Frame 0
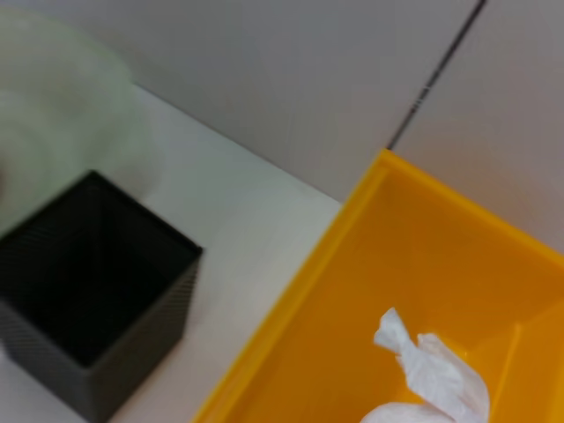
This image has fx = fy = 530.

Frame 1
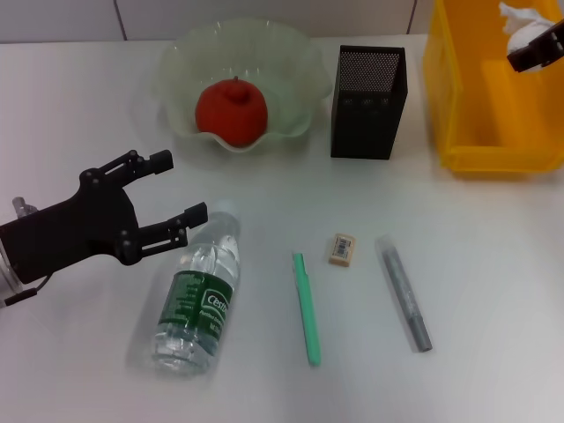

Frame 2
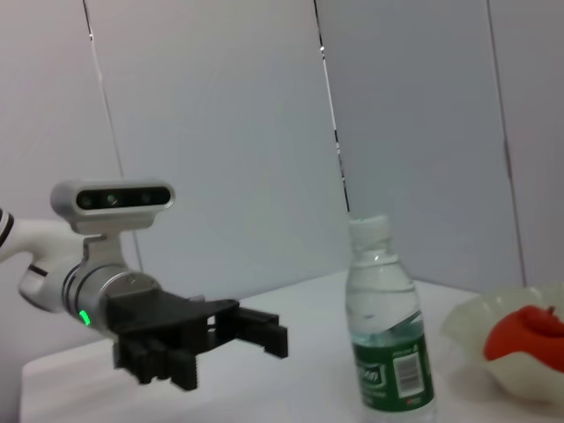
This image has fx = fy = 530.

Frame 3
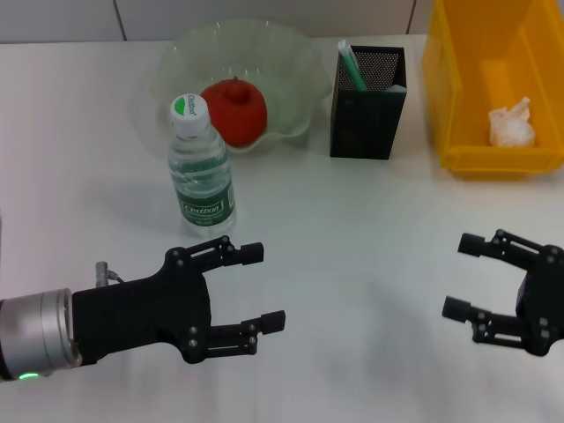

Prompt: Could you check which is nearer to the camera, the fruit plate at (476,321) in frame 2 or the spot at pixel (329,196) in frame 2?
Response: fruit plate at (476,321) in frame 2

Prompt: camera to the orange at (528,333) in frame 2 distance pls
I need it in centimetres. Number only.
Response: 44.6

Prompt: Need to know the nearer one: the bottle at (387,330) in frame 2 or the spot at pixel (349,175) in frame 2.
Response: bottle at (387,330) in frame 2

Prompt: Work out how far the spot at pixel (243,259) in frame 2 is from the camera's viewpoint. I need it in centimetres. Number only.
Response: 96.5

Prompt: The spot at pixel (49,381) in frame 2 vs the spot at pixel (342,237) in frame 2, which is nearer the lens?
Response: spot at pixel (49,381) in frame 2

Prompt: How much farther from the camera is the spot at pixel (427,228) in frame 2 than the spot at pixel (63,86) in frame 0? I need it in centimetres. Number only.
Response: 44.0

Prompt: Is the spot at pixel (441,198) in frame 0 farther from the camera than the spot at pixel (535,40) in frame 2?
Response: nope

